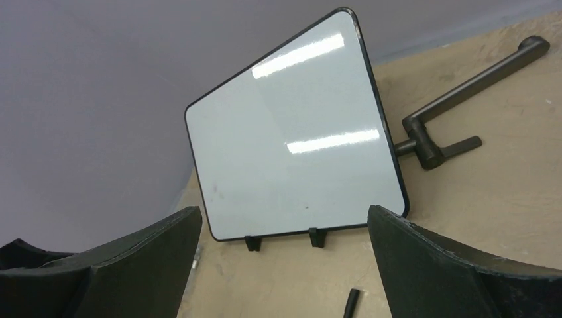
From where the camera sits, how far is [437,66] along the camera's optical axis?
468mm

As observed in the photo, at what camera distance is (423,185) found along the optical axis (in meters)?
0.40

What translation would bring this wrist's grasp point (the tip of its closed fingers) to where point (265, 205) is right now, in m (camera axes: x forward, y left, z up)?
(0.362, 0.035, -0.049)

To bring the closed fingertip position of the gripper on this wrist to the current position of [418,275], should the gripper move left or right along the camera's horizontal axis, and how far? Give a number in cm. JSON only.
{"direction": "right", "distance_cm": 4.0}

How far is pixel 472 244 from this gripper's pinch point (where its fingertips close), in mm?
294

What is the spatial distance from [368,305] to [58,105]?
814 millimetres

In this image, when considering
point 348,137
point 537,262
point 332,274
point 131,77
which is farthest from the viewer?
point 131,77

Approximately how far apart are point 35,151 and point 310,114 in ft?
2.19

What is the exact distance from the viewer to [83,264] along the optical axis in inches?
2.55

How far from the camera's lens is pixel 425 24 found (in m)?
0.50

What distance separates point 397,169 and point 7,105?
82.4 centimetres

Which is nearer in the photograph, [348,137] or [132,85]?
[348,137]

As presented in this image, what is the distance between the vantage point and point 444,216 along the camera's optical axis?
36.4cm

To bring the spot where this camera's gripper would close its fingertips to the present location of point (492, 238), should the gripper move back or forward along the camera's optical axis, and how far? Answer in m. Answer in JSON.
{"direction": "forward", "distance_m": 0.173}

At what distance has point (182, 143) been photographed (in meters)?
0.93

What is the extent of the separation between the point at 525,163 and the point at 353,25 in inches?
10.53

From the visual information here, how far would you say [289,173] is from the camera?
1.538ft

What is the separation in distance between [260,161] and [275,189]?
56 mm

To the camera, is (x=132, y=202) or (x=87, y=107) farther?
(x=132, y=202)

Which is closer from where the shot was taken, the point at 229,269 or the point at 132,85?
the point at 229,269

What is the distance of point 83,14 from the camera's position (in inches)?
28.47

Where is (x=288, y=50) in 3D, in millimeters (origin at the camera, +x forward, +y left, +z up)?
(444, -4, 175)

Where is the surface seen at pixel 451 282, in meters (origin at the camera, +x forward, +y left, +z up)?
(0.067, -0.039, -0.028)

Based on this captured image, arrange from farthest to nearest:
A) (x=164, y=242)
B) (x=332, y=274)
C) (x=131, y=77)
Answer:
1. (x=131, y=77)
2. (x=332, y=274)
3. (x=164, y=242)

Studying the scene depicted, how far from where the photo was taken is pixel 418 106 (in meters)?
0.46

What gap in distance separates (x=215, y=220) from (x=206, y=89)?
1.541 feet

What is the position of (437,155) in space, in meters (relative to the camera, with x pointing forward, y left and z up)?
(0.381, -0.201, 0.010)
